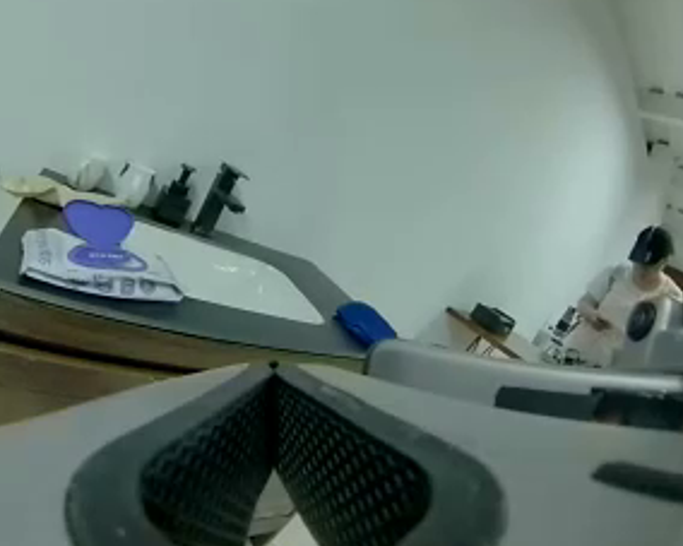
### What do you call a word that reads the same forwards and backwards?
A palindrome

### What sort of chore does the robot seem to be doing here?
Possibly tidying a sink counter

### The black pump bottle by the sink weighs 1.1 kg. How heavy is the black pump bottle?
The black pump bottle weighs 1.1 kg.

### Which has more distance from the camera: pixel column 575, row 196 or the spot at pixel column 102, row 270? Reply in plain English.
Out of the spot at pixel column 102, row 270 and pixel column 575, row 196, the one further from the camera is pixel column 575, row 196.

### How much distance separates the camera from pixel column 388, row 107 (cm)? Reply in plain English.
The distance from the camera to pixel column 388, row 107 is 105.3 cm.

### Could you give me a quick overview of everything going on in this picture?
A gripper with dark textured fingers is in front of a grey counter with a white sink, a black faucet and a black pump bottle. A white and purple packet with its heart-shaped purple lid open lies by the sink, and a blue item sits near the counter's end. On the right, a person in a dark cap and light top stands in the background.

